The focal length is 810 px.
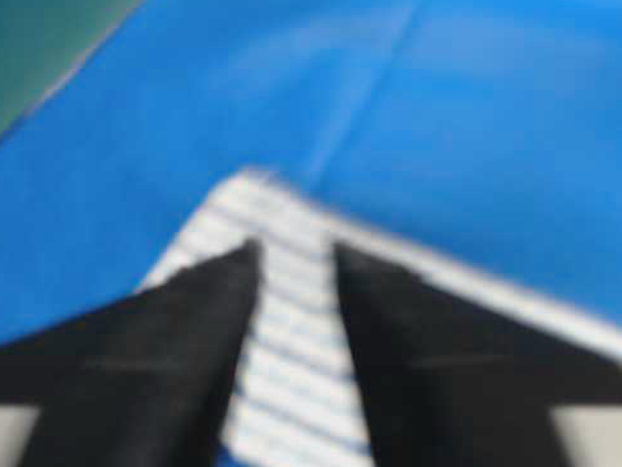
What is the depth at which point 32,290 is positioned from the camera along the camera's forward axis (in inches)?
14.20

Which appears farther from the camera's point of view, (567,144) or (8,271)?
(567,144)

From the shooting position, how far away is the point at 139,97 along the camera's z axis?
450mm

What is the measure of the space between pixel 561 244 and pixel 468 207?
49 millimetres

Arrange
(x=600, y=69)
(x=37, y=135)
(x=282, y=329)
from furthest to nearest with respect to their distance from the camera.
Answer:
(x=600, y=69) → (x=37, y=135) → (x=282, y=329)

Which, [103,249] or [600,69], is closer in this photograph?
[103,249]

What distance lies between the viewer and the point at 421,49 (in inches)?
19.67

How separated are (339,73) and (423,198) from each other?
4.12 inches

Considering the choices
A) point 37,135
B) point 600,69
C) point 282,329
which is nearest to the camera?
point 282,329

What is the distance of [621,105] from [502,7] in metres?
0.107

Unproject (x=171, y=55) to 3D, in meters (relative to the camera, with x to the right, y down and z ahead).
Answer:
(-0.082, -0.105, 0.476)

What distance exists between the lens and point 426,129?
454 millimetres

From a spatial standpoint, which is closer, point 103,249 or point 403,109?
point 103,249

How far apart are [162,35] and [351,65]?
0.116 meters

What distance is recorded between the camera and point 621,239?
0.413 metres

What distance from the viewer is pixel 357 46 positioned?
19.55 inches

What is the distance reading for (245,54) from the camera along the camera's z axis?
48.3 cm

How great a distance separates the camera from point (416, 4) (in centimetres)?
53.0

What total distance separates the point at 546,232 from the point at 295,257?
0.128m

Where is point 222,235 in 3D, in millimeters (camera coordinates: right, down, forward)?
(-43, 1, 391)

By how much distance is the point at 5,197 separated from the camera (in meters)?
0.394

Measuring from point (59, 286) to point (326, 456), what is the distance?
142mm

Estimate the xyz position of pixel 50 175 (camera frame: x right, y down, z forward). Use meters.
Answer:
(-0.132, -0.029, 0.406)
